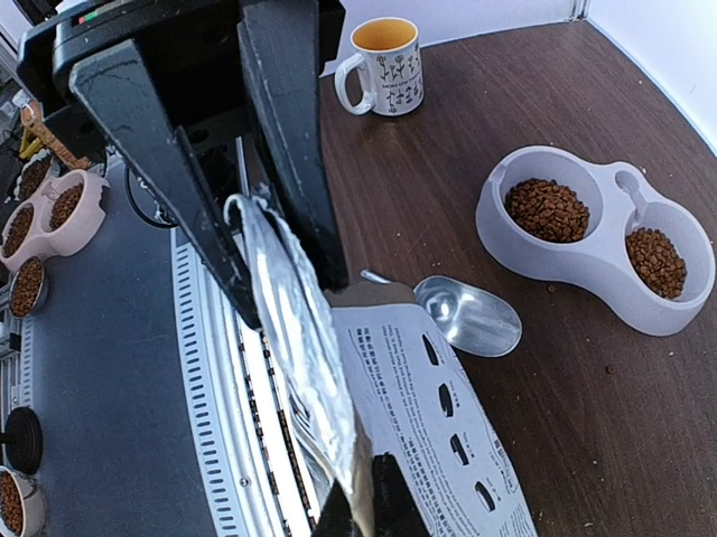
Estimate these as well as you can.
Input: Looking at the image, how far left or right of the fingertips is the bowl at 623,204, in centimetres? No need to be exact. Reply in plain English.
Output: I need to move sideways to line up with the bowl at 623,204, and the move is 28 cm to the right.
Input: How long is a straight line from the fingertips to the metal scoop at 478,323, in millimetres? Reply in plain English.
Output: The Euclidean distance from the gripper fingertips to the metal scoop at 478,323 is 272 mm.
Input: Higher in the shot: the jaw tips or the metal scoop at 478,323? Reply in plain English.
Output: In the shot, the metal scoop at 478,323 appears higher than the jaw tips.
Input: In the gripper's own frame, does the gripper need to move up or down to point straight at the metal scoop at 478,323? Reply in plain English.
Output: In the gripper's own frame, the vertical direction toward the metal scoop at 478,323 is down.
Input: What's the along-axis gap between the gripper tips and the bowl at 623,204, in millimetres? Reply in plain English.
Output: Along the gripper's pointing direction, the bowl at 623,204 lies ahead of the fingertips by 286 mm.
